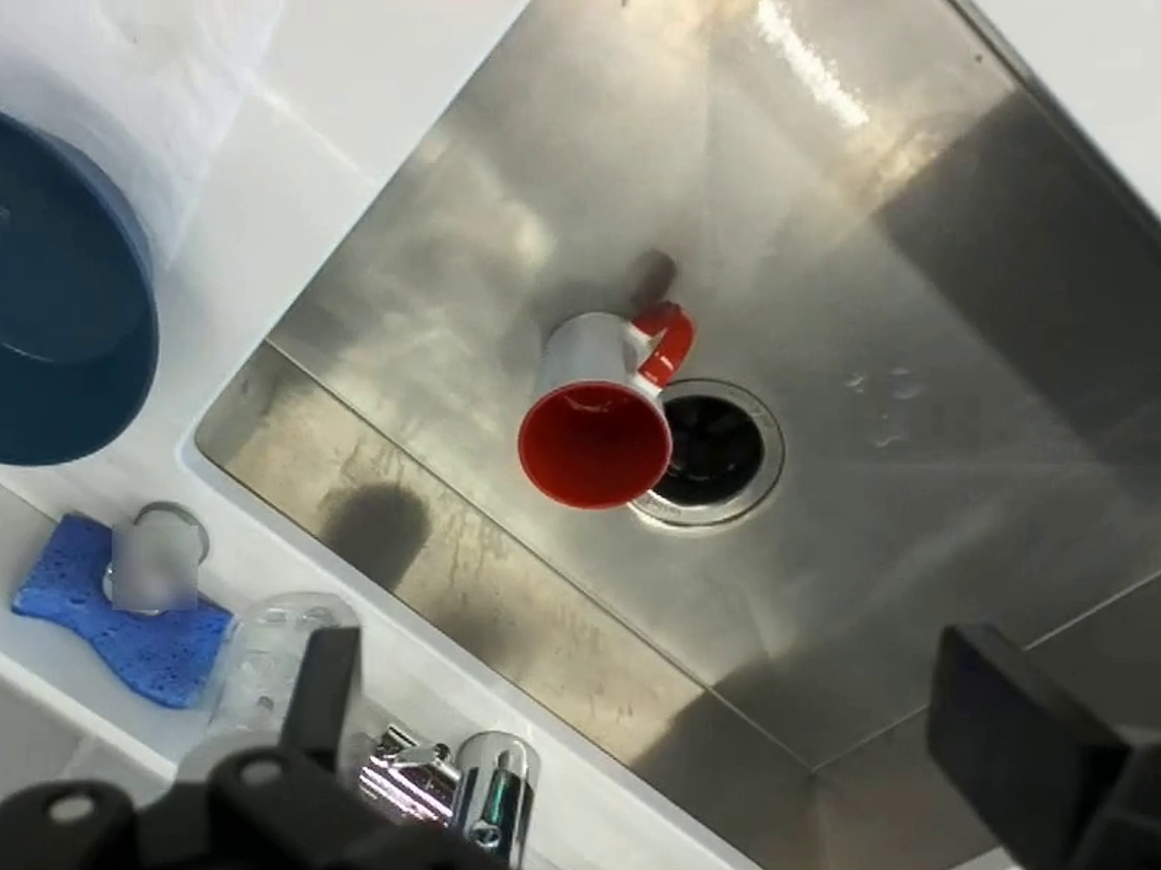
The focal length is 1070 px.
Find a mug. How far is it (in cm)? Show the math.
Position in the image: (596, 430)
Edge pixels: (582, 509), (619, 316)
Size in pixels = √((619 - 582)² + (509 - 316)²) = 197 px
True size ≈ 12.6 cm
Depth = focal length · true size / size in pixels = 1070 · 12.6 / 197 = 68.4 cm
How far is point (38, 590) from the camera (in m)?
0.57
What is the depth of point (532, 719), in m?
0.68
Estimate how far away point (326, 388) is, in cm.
76.0
